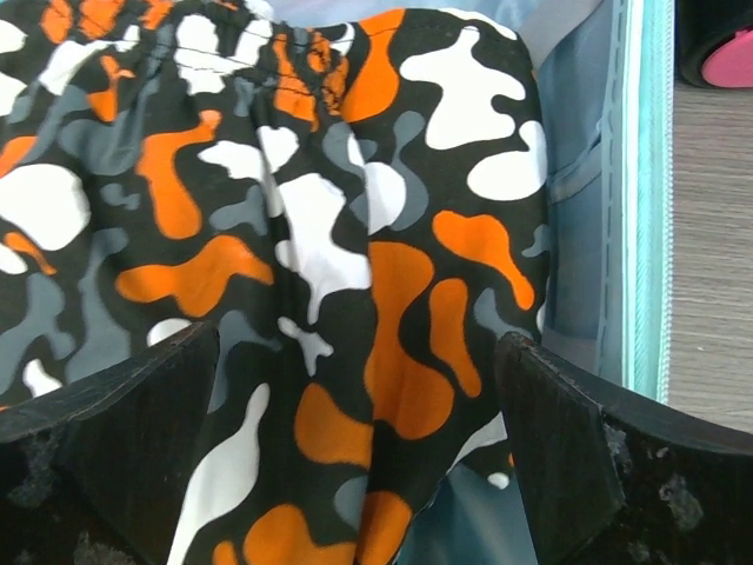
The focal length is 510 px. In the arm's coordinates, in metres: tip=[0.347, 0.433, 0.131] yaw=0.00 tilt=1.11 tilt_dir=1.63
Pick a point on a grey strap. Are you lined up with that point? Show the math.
Grey strap: at (552, 26)
Spot straight below the gripper: (354, 343)
Offset right in the image ≈ 0.074 m
Offset up in the image ≈ 0.126 m
Image right, in the arm's axes = (cos(yaw), sin(yaw)) = (cos(0.00), sin(0.00)) = (1.000, 0.000)
Image up, in the arm's axes = (-sin(yaw), cos(yaw)) = (0.000, 1.000)
Move = offset right · image right + offset up · image up = 0.074 · (1.000, 0.000) + 0.126 · (0.000, 1.000) = (0.074, 0.126) m
Target = tip + move = (0.347, 0.433) + (0.074, 0.126) = (0.421, 0.559) m
Length of the move = √(0.074² + 0.126²) = 0.146 m
Lined up (within 0.02 m)? 0.146 ≥ 0.02, so no
